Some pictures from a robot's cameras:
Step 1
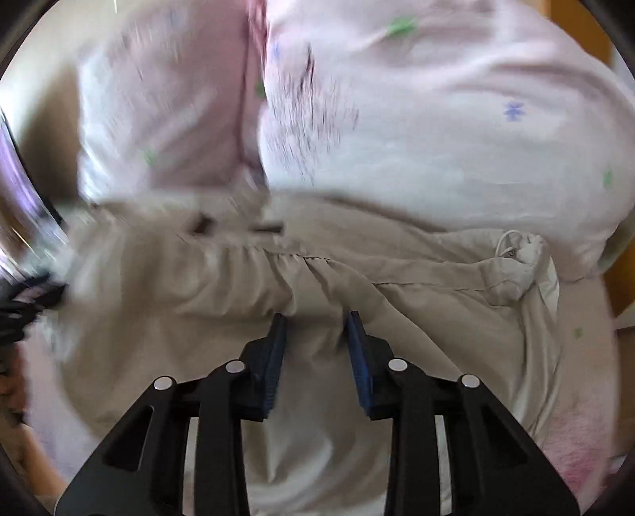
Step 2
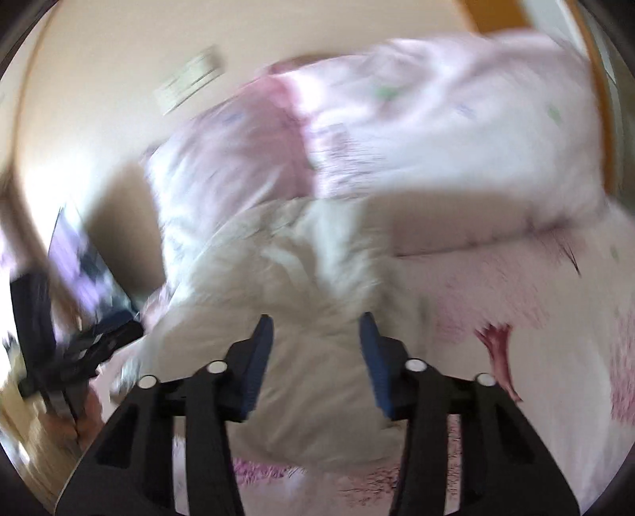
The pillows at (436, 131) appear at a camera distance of 26 cm.
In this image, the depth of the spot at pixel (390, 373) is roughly 7 cm.
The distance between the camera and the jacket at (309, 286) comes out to 20 cm.
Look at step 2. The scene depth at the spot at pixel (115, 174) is 62 cm.
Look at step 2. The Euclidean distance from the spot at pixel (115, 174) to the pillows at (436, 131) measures 96 cm.
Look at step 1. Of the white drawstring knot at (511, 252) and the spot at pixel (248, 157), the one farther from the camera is the spot at pixel (248, 157).
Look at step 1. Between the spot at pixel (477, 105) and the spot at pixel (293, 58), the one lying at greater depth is the spot at pixel (293, 58).
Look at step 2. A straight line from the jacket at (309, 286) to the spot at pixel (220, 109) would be 42 cm long.
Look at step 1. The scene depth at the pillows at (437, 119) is 17 cm.
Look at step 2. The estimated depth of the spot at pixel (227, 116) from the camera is 39 cm.
